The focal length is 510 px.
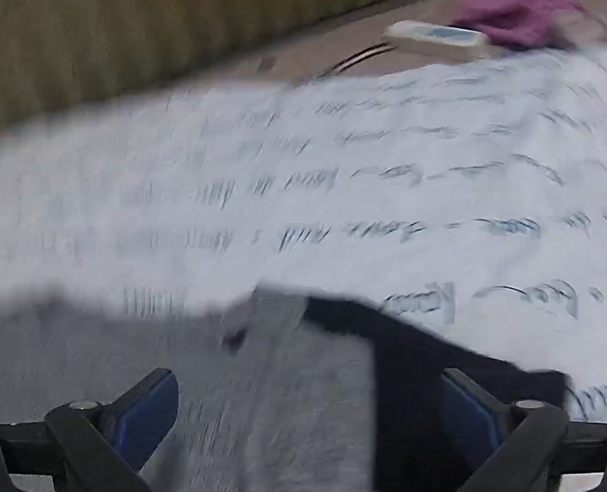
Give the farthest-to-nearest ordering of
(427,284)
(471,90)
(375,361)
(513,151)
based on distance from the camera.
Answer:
(471,90), (513,151), (427,284), (375,361)

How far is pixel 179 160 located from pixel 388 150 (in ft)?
0.669

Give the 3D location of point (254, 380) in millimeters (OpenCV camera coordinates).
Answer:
(-24, 64, 238)

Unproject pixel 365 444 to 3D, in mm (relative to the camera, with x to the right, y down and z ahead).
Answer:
(25, 80, 194)

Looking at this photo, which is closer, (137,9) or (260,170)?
(260,170)

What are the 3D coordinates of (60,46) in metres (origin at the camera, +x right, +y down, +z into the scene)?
(-0.452, -0.373, 0.823)

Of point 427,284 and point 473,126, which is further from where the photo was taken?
point 473,126

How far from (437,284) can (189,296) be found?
0.147 m

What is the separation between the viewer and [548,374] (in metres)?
0.169

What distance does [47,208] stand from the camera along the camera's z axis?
0.473m

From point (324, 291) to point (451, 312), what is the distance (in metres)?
0.072

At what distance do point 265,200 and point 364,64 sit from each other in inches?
18.81

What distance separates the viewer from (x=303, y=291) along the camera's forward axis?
11.04 inches

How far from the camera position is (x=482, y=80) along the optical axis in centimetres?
49.1

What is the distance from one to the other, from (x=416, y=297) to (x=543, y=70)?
346 millimetres

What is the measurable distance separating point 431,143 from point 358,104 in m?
0.119

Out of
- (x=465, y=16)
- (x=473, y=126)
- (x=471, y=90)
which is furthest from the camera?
(x=465, y=16)

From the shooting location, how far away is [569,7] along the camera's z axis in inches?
28.01

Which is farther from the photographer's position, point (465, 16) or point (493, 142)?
point (465, 16)

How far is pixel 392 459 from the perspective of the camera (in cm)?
18.4

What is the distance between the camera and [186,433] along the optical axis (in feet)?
0.726

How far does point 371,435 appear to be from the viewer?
19.7cm

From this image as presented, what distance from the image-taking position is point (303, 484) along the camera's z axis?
0.609ft
